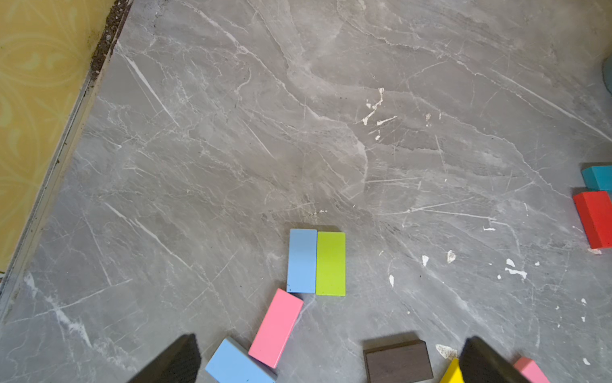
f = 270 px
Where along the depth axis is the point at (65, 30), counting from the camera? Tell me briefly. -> In camera coordinates, the point at (65, 30) has a depth of 0.388 m.
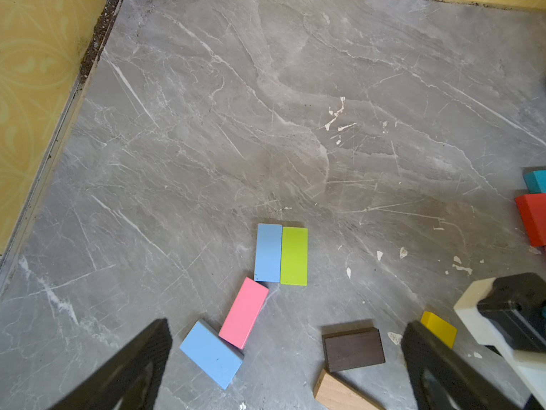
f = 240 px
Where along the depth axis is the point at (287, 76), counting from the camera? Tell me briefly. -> In camera coordinates, the point at (287, 76) has a depth of 0.359 m.
